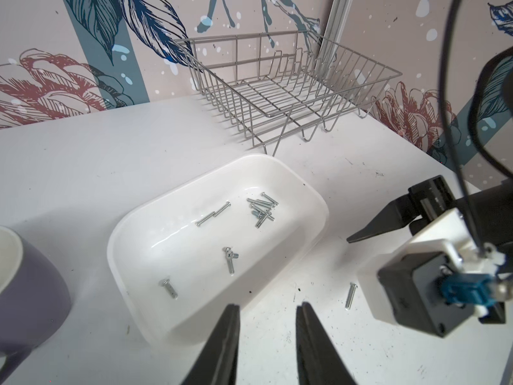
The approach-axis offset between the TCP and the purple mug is 5 centimetres.
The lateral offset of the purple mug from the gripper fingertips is 19 centimetres left.
